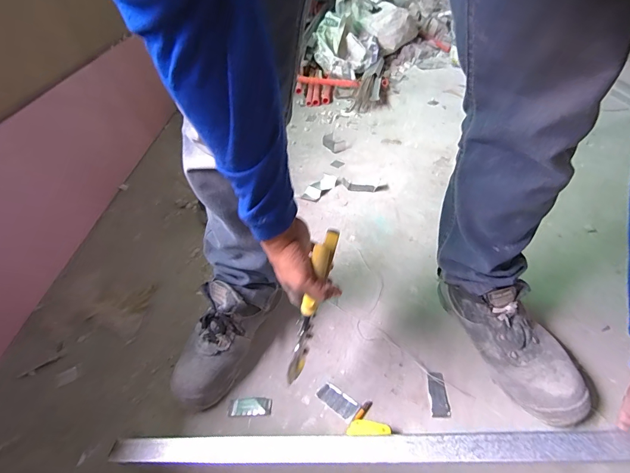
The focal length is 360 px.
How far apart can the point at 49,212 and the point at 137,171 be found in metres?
0.305

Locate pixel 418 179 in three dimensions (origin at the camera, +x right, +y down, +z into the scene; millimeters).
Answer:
(294, -162, 1016)

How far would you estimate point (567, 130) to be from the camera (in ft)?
1.185

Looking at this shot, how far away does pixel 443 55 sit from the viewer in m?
1.756

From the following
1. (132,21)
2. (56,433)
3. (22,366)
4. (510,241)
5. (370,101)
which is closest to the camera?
(132,21)

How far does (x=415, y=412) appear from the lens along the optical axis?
56.4 cm

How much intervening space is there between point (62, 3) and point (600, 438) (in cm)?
147.4

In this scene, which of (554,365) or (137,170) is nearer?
(554,365)

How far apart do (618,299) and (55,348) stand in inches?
42.76

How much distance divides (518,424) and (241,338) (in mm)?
450

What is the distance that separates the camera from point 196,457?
47.6 cm

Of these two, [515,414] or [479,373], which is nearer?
[515,414]

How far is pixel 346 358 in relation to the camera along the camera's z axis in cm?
64.0

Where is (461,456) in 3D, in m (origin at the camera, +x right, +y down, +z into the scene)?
(0.161, 0.241, 0.395)

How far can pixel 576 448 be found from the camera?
0.376 meters

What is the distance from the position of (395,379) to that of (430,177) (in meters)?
0.615

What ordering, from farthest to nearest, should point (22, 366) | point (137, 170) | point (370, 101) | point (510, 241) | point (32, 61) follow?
point (370, 101) > point (137, 170) > point (32, 61) > point (22, 366) > point (510, 241)

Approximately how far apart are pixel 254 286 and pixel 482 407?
0.408m

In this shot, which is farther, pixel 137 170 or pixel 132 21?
pixel 137 170

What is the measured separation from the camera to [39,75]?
92.8 cm

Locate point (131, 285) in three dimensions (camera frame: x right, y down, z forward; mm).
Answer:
(-409, 109, 801)

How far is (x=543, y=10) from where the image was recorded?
31.9 centimetres

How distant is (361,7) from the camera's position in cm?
172.6
